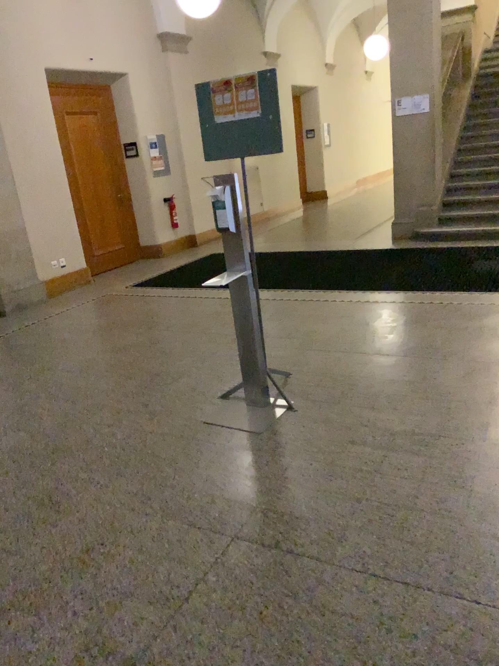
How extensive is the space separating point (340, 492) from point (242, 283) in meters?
1.25

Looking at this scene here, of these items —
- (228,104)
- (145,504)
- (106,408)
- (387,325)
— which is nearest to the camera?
(145,504)

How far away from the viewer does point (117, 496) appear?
2.54 m

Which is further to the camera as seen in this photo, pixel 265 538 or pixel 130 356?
pixel 130 356

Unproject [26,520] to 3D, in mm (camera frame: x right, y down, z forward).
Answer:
(-997, 872, 2465)

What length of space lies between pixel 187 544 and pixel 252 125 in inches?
81.2

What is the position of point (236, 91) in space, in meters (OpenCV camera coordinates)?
(-0.06, -1.24, 2.91)

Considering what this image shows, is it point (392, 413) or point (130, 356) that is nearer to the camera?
point (392, 413)

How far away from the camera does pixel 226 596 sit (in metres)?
1.89

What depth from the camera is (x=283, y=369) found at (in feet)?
12.2

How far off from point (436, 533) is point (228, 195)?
6.01ft

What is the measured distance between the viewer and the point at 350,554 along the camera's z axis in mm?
2014

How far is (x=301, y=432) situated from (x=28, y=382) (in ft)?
7.32

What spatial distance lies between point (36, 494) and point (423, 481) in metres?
1.81

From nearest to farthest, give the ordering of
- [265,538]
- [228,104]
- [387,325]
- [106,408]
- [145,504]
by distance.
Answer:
[265,538], [145,504], [228,104], [106,408], [387,325]

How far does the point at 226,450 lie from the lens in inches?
111

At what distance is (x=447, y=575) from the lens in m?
1.87

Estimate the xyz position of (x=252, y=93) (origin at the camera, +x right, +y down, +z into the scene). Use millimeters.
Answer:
(20, -1199, 2842)

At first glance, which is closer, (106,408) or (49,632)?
(49,632)

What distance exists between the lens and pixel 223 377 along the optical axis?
12.3ft

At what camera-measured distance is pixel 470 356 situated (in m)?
3.56

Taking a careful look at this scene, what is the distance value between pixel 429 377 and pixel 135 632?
225cm

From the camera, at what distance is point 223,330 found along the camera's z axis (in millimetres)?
4695
